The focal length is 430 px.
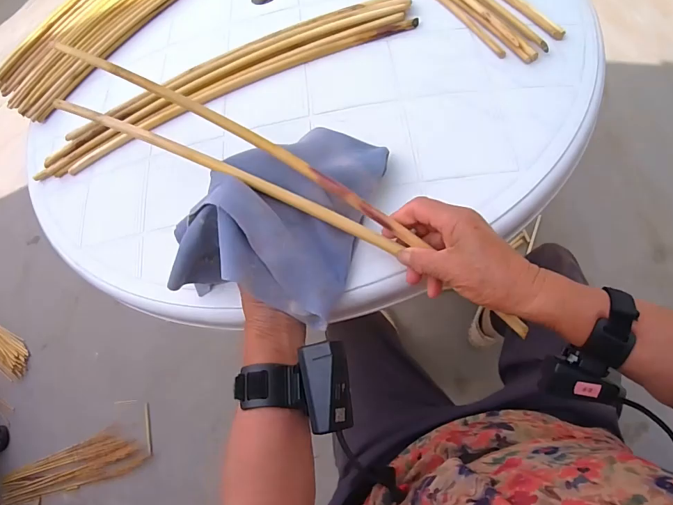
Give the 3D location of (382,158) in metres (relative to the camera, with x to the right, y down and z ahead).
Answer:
(0.042, -0.086, 0.386)

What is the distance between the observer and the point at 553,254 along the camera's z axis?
58.5 cm

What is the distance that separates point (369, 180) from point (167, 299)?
241mm

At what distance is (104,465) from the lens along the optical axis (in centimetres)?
110.9

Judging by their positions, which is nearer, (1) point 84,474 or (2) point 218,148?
(2) point 218,148

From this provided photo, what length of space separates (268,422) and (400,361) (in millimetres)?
334

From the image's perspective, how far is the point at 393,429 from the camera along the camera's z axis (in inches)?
20.33

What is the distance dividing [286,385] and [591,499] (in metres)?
0.243

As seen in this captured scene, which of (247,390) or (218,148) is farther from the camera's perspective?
(218,148)

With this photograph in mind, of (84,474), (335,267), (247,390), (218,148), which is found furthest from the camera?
(84,474)

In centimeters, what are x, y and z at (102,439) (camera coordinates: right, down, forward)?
(-75.7, 59.5, 114.1)

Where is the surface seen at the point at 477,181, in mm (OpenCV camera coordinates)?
(136, -70, 396)

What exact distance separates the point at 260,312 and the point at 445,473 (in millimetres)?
204

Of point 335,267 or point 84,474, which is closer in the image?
point 335,267

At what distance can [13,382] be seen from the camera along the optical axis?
1299 millimetres

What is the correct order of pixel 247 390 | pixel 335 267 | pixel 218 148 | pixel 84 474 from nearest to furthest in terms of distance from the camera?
pixel 247 390
pixel 335 267
pixel 218 148
pixel 84 474

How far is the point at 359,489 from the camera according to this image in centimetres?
45.1

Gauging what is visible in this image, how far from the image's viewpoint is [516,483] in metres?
0.251

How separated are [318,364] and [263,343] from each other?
5.5 centimetres

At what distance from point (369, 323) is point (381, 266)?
0.295m

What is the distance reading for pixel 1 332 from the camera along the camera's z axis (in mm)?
1360

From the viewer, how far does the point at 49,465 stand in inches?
46.13

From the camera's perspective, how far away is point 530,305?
0.285 m
